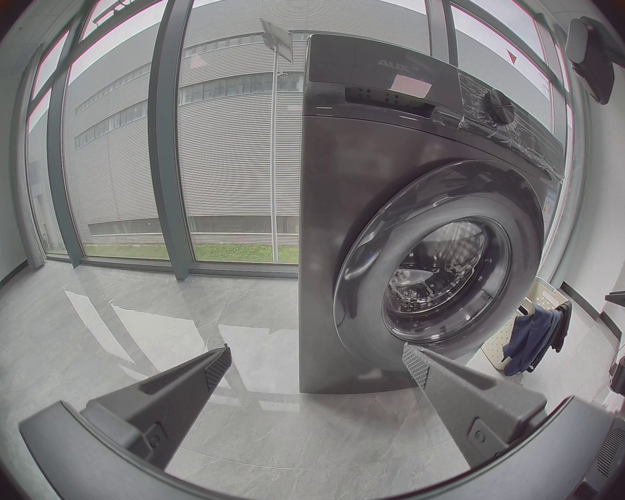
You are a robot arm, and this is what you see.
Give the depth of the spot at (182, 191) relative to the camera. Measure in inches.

37.1in

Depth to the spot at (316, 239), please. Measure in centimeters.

27.3cm

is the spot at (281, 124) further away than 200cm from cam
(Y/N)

N

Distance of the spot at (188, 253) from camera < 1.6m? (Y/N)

Y

